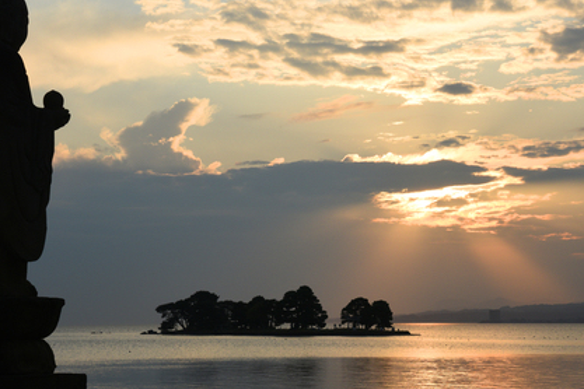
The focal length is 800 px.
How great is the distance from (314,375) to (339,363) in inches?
754

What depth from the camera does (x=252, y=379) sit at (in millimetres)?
48968

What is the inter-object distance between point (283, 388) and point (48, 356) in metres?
37.4

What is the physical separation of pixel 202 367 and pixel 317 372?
12071 mm

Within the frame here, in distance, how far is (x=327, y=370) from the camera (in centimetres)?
6062

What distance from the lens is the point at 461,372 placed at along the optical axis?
5810 cm

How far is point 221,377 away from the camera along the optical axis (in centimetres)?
5198

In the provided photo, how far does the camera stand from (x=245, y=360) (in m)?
77.7

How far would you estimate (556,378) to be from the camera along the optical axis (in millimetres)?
51828

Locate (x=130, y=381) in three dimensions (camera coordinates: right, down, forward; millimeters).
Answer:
(-10239, 11887, 49940)

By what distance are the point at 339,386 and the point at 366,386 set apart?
148 centimetres

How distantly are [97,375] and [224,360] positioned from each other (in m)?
23.4

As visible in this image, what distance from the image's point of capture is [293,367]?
64.4m

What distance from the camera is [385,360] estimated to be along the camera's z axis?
78890 millimetres

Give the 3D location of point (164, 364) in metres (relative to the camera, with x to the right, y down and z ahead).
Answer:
(-11.62, 15.52, 71.77)

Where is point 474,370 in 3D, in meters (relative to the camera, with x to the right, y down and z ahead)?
(14.16, 13.69, 61.84)

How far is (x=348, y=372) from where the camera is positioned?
57.2 meters

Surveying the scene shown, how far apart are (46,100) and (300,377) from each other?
4696 cm
